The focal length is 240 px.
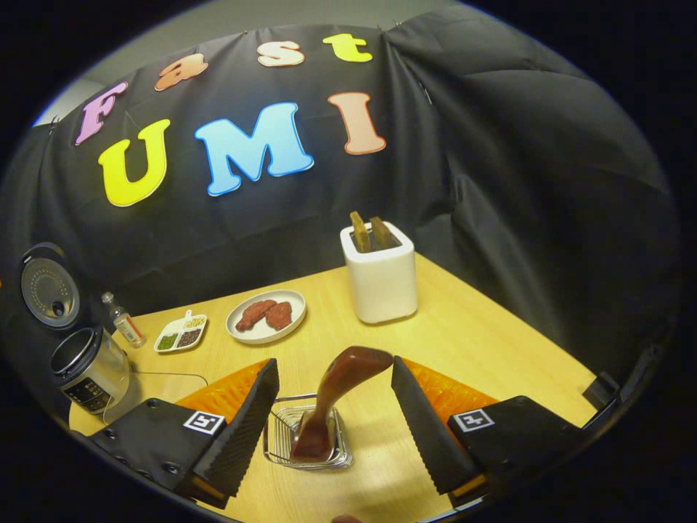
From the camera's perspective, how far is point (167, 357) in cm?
39.2

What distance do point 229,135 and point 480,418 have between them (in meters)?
0.902

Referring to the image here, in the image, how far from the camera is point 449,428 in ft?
0.202

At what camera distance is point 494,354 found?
28.9 centimetres

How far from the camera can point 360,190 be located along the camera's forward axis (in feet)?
2.705

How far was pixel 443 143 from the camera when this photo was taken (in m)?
0.789

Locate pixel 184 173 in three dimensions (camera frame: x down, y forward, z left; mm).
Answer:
(-344, 589, 548)

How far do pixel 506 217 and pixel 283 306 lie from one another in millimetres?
792

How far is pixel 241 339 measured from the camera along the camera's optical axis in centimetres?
42.8

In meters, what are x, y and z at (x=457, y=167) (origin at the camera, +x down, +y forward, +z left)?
(-0.429, 0.792, -0.445)

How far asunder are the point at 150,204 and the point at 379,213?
0.862m

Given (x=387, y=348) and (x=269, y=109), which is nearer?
(x=387, y=348)

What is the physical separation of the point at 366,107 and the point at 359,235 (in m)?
0.715

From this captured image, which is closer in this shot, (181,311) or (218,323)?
(218,323)

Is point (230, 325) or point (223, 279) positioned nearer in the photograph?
point (230, 325)

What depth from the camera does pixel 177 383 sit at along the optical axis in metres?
0.314

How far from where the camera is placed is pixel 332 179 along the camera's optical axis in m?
0.776
